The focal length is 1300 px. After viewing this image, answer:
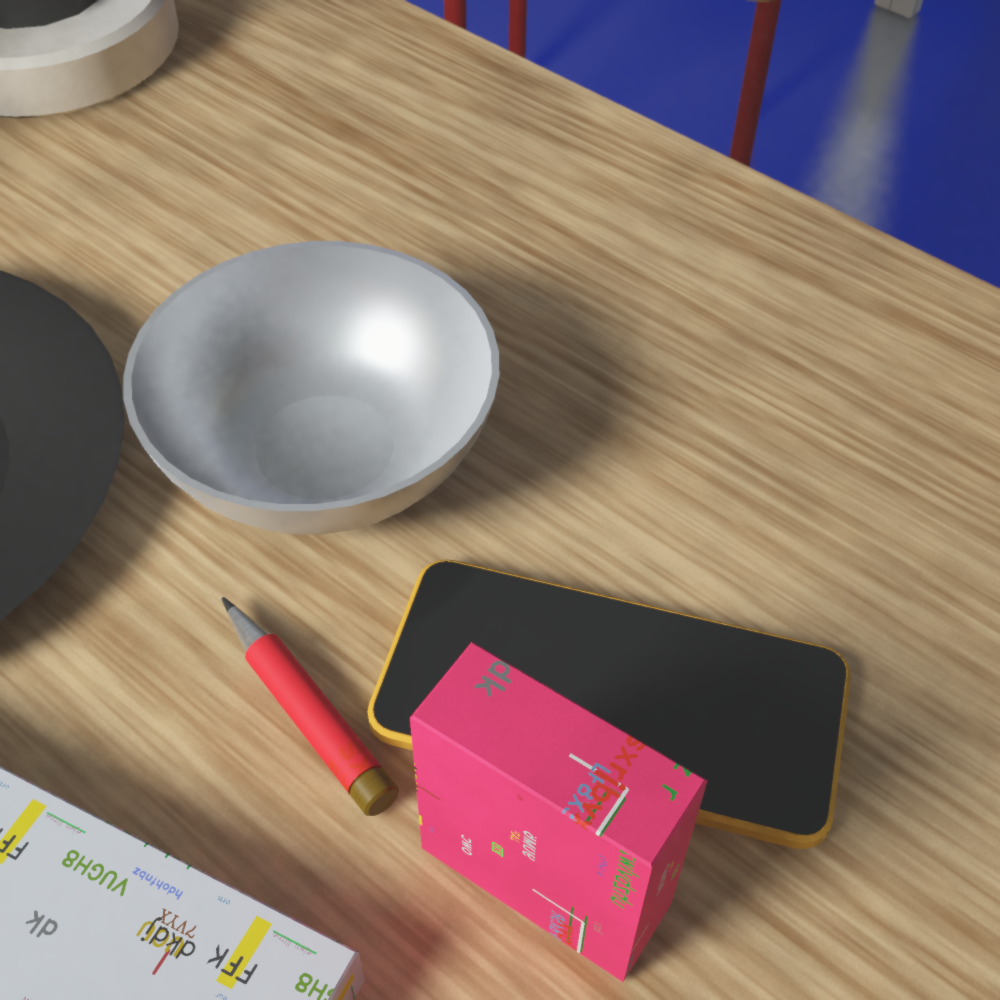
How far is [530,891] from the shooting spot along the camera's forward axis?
0.395 metres

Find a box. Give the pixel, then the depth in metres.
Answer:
[551, 808], 0.344 metres

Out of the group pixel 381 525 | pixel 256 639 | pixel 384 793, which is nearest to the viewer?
pixel 384 793

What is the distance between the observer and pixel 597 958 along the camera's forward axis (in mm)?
401

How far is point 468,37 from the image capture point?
72.3 cm

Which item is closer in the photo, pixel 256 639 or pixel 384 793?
pixel 384 793

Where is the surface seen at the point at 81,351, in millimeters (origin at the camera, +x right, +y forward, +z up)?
(-174, 543, 62)

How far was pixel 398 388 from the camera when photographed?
0.547 meters

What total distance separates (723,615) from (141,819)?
219mm

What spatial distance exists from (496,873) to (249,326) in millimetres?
257

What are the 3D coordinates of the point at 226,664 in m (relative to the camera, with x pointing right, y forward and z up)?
(-0.099, 0.471, -0.059)

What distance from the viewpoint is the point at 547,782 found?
1.138ft

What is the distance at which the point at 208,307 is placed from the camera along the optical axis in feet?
1.741

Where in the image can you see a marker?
(314, 715)

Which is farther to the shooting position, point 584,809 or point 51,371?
point 51,371

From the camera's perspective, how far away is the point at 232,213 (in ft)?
2.059

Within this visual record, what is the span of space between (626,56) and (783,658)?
1909 millimetres

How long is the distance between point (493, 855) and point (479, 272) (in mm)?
299

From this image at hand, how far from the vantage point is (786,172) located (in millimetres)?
2005
